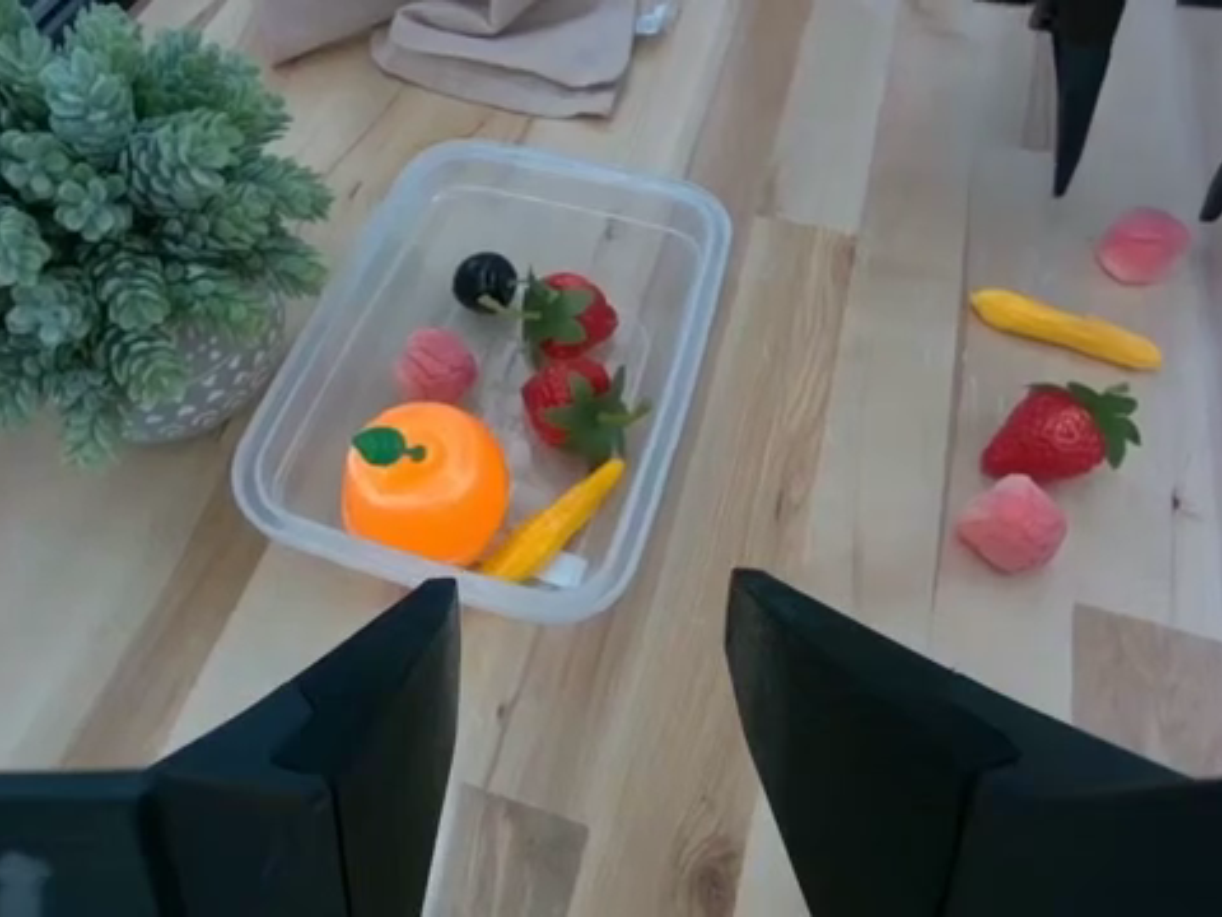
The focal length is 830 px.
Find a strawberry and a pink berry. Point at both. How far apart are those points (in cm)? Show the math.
Strawberry: at (1067, 431), depth ≈ 27.0 cm
Pink berry: at (1009, 526), depth ≈ 25.9 cm
Difference across the image ≈ 4.0 cm
Depth difference = 27.0 - 25.9 = 1.1 cm
Straight-line distance = √(difference across the image² + depth difference²) = √(4.0² + 1.1²) = 4.1 cm
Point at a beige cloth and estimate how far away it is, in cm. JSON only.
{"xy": [523, 54], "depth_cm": 39.9}
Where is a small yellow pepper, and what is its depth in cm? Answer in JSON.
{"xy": [558, 523], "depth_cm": 27.6}
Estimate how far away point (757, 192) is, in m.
0.370
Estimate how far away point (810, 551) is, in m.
0.281
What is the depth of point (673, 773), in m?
0.246
